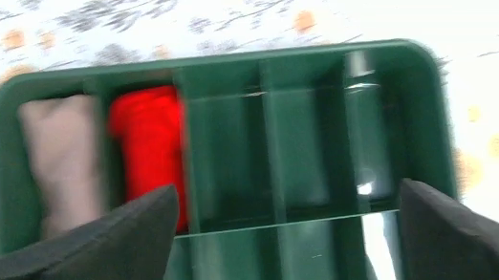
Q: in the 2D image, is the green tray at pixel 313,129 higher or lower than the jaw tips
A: higher
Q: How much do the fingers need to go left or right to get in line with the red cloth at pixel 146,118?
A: 0.103 metres left
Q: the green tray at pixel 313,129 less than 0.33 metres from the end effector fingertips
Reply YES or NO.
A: YES
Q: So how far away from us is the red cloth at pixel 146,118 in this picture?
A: 0.295 metres
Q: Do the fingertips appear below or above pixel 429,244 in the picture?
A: above
